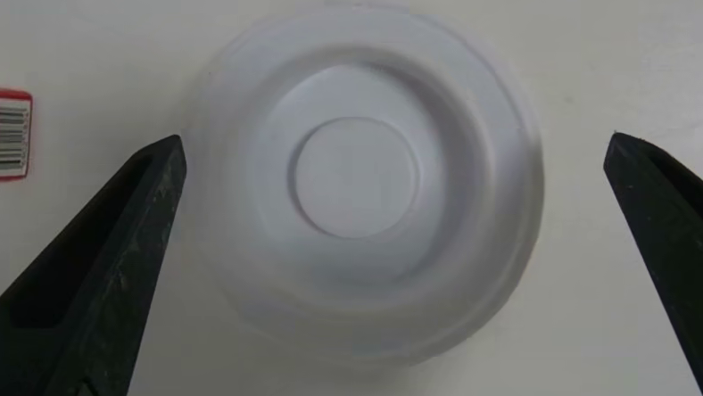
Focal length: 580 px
the spot at (513, 301) camera depth (cm): 19.2
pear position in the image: No pear visible.
depth reading for the white round dish near (357, 177) (cm): 18.6
